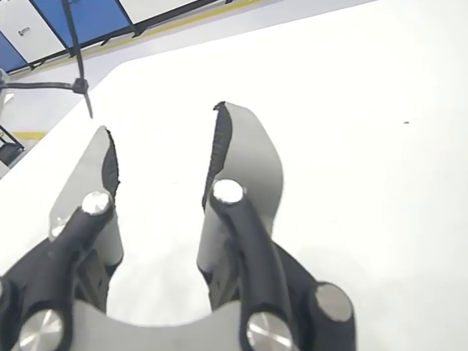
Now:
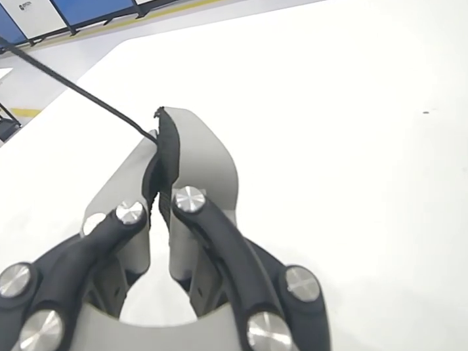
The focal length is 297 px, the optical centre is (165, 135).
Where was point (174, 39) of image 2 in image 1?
[170, 58]
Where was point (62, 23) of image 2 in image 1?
[61, 46]
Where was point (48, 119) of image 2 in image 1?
[54, 140]
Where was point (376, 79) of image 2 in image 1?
[361, 87]
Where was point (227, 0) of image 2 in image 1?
[220, 15]
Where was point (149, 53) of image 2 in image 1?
[147, 73]
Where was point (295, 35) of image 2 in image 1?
[283, 49]
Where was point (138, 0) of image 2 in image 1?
[134, 20]
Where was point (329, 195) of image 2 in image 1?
[322, 201]
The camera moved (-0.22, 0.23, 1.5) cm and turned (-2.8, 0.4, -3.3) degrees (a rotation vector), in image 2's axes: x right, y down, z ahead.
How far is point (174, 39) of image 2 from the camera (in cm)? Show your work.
Same point in image 1: (170, 58)
Lens distortion: small
Corrected for the turn = (170, 58) rotated by (2.8, -0.4, 3.3) degrees = (173, 43)
Parallax in y = 43 - 39 = 4 px, too small to triangulate
Depth by eye ~ 53.7 cm
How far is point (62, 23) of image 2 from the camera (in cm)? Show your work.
Same point in image 1: (61, 46)
Lens distortion: small
Corrected for the turn = (61, 46) rotated by (2.8, -0.4, 3.3) degrees = (63, 24)
Parallax in x = 63 - 62 = 1 px, too small to triangulate
Depth by eye ~ 393.2 cm
